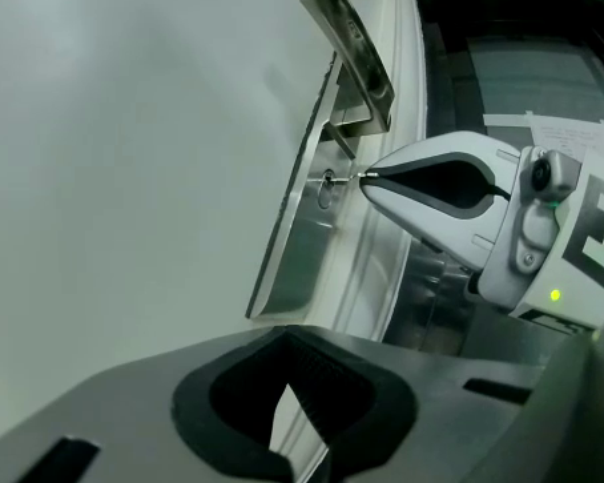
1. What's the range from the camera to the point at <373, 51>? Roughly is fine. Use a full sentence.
From the lens, the point at <373, 51> is about 101 mm away.
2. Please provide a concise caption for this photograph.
A robotic gripper works at the lock of a pale door while a second gripper is visible in the foreground.
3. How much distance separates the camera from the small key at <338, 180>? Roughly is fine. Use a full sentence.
Seen from the camera, the small key at <338, 180> lies at a depth of 193 mm.
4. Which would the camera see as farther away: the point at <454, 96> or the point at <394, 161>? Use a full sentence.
Comparing the point at <454, 96> with the point at <394, 161>, the object at greater depth is the point at <454, 96>.
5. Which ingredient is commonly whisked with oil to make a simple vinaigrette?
Vinegar
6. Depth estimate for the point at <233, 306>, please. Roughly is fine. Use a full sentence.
The camera depth at the point at <233, 306> is 143 mm.
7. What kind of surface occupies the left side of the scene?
The left side is occupied by a smooth, pale, slightly glossy panel that appears to be a door.
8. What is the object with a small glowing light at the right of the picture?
It is a white and grey robotic gripper with dark-lined fingers.
